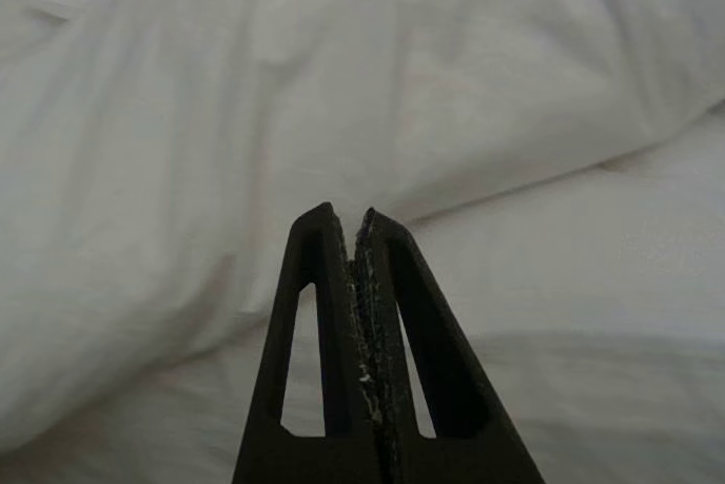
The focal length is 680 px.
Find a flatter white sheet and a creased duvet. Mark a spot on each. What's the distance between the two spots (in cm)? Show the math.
Flatter white sheet: at (710, 293), depth ≈ 41.9 cm
Creased duvet: at (392, 45), depth ≈ 39.5 cm
Gap across the image ≈ 24.8 cm
Depth gap = 41.9 − 39.5 = 2.4 cm
Total distance = √(gap across the image² + depth gap²) = √(24.8² + 2.4²) = 24.9 cm
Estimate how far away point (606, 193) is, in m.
0.476
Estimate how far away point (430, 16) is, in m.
0.408
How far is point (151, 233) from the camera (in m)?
0.380
